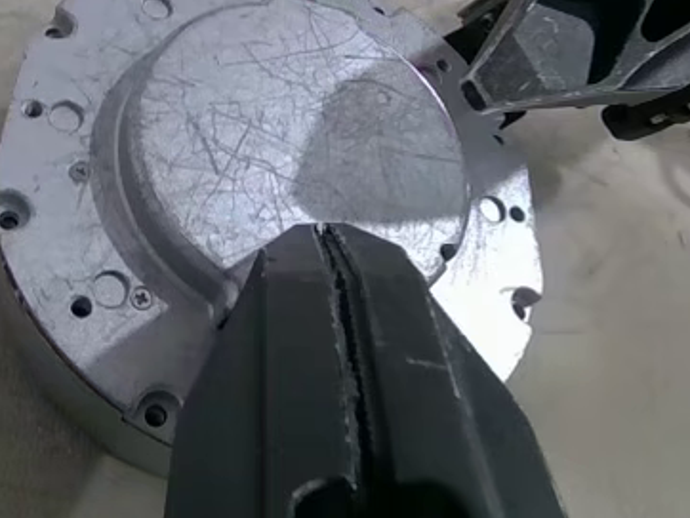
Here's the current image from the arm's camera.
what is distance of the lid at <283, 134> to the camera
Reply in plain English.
The camera is 11.5 cm from the lid at <283, 134>.

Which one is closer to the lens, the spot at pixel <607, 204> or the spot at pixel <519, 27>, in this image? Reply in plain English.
The spot at pixel <519, 27> is nearer the lens.

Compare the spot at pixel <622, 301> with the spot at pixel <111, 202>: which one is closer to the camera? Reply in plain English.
The closer one is the spot at pixel <111, 202>.

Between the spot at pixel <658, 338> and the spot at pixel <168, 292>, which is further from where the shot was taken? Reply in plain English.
The spot at pixel <658, 338> is further.

